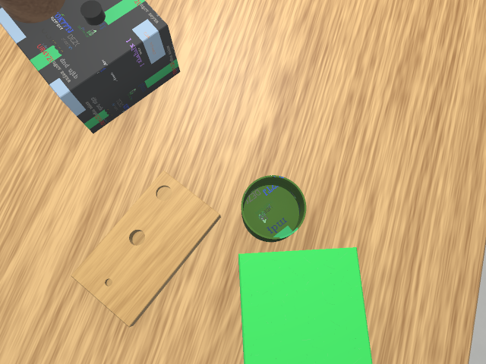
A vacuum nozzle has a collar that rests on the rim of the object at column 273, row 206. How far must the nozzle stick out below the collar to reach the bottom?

2.0 cm.

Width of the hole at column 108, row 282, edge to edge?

0.5 cm.

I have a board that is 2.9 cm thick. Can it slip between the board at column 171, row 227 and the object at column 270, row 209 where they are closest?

No.

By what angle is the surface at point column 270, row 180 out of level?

88 degrees.

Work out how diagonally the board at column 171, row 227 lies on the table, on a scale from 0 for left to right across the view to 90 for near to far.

52 degrees.

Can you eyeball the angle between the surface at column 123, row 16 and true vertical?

90 degrees.

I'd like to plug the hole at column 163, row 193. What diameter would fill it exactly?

1.2 cm.

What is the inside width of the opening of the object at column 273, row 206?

4.3 cm.

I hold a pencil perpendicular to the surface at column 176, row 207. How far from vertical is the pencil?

0 degrees.

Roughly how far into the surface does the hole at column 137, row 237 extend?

0.9 cm.

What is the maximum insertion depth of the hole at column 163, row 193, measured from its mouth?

0.4 cm.

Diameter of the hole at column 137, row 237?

1.1 cm.

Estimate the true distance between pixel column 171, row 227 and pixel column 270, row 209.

7.4 cm.

